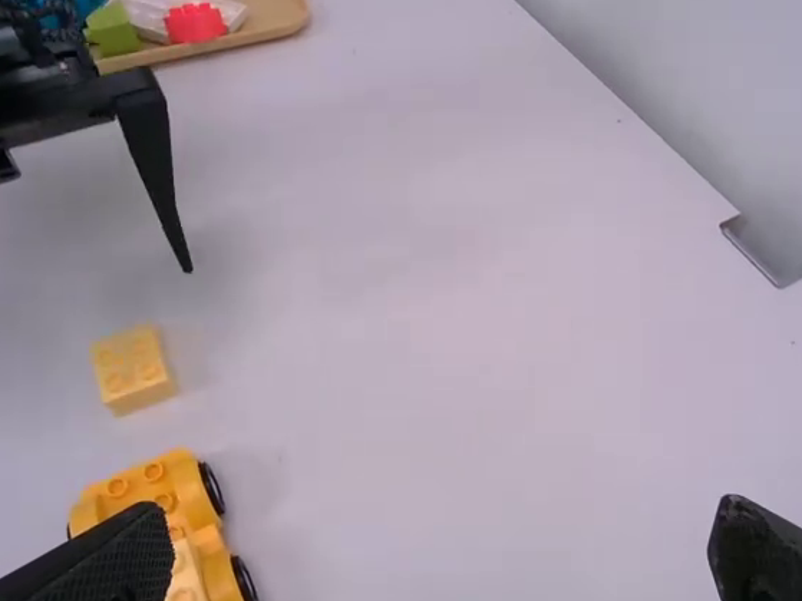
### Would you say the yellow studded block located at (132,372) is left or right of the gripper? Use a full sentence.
From the hand's current position, the yellow studded block located at (132,372) is to the left.

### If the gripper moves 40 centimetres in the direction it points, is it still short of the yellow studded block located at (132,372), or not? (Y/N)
N

